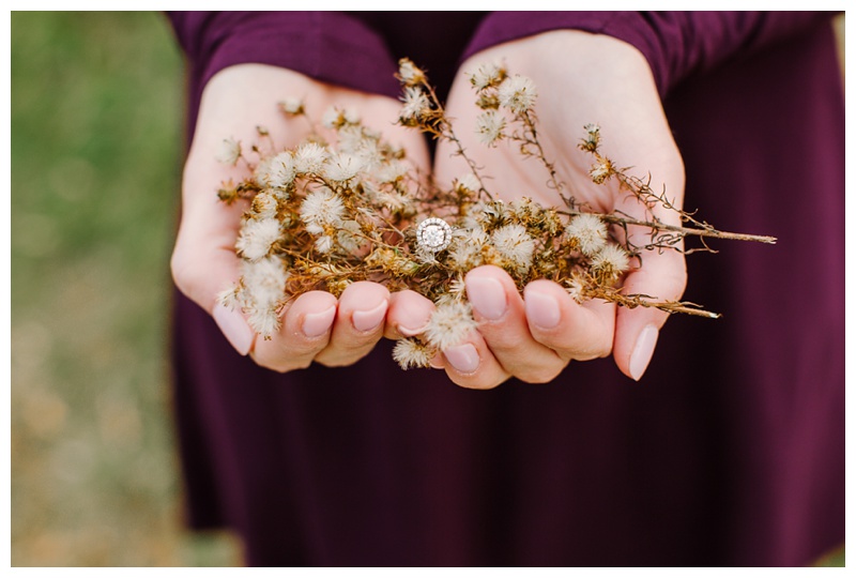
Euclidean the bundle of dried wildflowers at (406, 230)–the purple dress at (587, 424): 15.5 cm.
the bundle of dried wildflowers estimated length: 18.4 cm.
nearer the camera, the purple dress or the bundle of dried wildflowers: The bundle of dried wildflowers.
